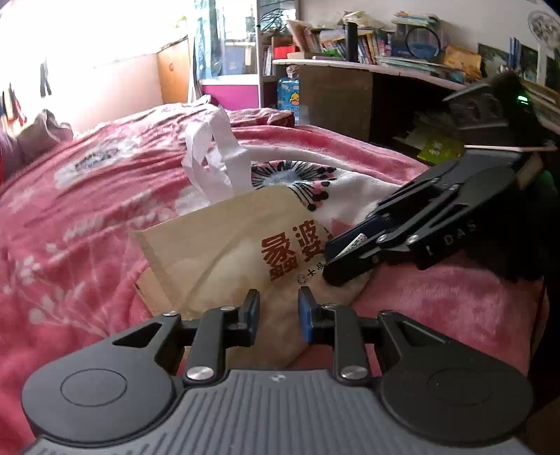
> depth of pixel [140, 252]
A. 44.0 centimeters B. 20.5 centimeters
B
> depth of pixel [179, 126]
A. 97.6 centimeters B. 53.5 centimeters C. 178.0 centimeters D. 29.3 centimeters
B
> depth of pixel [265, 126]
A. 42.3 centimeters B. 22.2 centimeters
A
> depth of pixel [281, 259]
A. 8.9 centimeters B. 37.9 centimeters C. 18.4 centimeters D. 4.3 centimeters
C
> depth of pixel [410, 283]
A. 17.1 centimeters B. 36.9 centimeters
A
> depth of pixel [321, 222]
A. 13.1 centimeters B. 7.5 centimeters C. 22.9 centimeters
C
